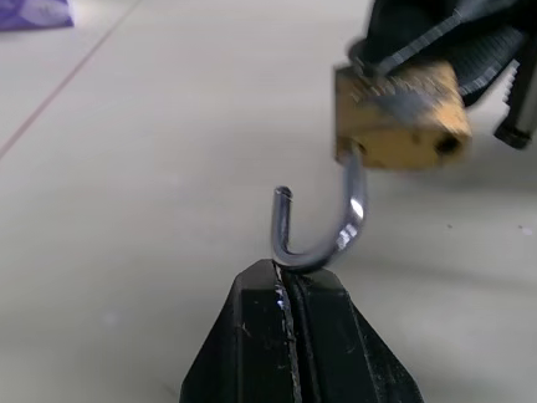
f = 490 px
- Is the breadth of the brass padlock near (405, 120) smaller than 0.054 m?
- Yes.
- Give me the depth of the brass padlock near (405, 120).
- Around 3.6 in.
